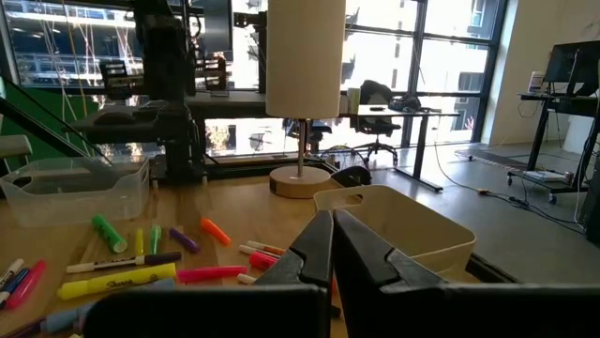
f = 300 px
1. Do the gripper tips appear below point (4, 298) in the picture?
no
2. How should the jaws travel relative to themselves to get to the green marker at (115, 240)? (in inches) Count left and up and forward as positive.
(11.4, -7.7, 10.9)
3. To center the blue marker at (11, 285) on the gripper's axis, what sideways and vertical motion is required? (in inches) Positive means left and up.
(13.8, -7.5)
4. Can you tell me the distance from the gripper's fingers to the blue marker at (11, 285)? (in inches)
17.2
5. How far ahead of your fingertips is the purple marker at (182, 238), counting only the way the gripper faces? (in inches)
11.7
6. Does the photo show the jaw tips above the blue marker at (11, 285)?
yes
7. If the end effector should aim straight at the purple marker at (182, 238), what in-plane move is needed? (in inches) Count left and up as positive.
(7.9, -8.0)
